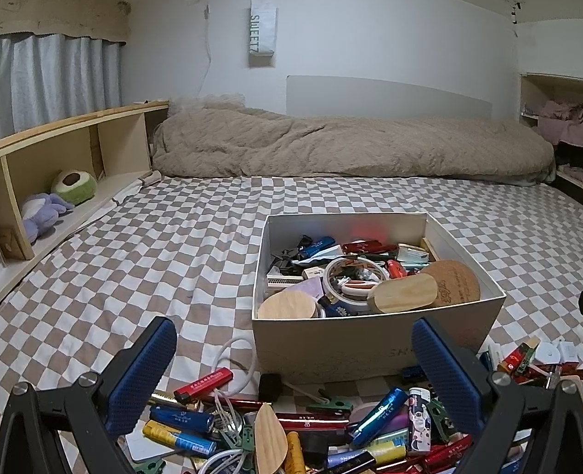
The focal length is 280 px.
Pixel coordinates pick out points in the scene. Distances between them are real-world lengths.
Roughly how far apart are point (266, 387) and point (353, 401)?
0.103 m

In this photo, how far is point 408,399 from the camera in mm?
257

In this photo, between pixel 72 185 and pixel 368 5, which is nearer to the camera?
pixel 72 185

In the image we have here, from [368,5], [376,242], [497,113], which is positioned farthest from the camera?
[497,113]

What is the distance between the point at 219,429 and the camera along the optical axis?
23.4cm

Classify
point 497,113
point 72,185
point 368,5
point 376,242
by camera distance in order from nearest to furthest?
point 376,242
point 72,185
point 368,5
point 497,113

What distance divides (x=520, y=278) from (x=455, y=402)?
58.9 cm

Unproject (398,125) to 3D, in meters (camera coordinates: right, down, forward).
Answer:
(0.464, -0.486, 1.101)

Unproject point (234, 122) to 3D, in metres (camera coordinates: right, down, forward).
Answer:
(-0.226, -0.454, 1.042)

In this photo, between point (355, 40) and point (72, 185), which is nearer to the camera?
point (72, 185)

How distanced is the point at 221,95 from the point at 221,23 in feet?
1.288

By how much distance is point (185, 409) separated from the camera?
0.248m

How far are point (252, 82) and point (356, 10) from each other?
0.638 metres

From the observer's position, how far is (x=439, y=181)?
1011mm

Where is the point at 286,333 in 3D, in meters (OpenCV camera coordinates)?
(-0.005, 0.097, 0.272)

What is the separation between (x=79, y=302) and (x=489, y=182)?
4.744 feet

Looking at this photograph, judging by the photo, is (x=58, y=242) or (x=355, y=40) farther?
(x=355, y=40)

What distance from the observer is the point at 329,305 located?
0.315 metres

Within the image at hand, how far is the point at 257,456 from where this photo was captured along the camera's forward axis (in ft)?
0.627

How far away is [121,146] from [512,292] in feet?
4.468

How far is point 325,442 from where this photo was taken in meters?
0.221

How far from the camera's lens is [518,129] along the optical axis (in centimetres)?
106.1

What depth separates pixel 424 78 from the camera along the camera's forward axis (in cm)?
115.6
